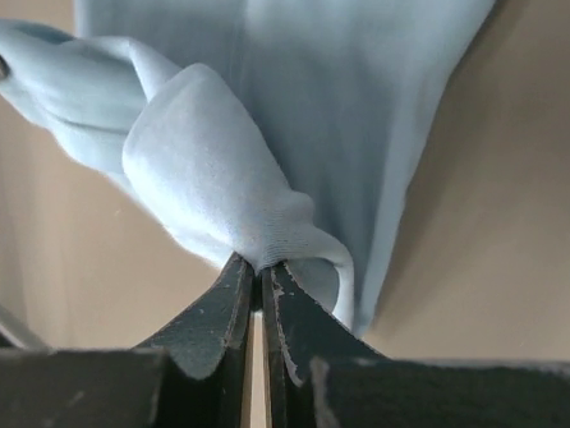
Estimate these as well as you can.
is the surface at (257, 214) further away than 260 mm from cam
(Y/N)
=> N.
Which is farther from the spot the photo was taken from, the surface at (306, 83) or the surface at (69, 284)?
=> The surface at (69, 284) is the farther one.
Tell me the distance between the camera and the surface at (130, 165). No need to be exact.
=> It's about 175 mm away.
